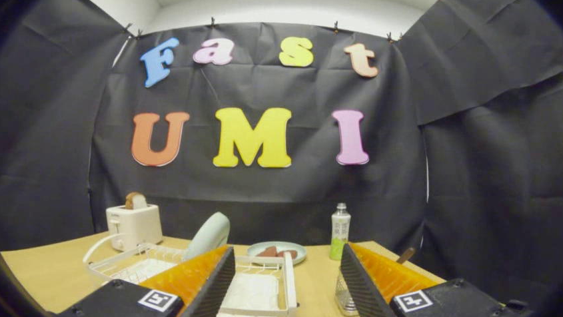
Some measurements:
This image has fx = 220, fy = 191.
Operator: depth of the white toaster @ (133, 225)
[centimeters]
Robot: About 51.9 centimeters.
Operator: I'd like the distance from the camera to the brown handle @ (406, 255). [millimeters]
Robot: About 277 millimeters.
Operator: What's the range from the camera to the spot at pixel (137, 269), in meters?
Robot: About 0.391 meters.
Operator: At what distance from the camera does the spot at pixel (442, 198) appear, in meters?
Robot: About 0.824 meters.
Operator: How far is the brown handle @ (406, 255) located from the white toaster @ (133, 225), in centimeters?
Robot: About 71.6 centimeters.
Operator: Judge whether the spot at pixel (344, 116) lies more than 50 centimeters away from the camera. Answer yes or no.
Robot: Yes.
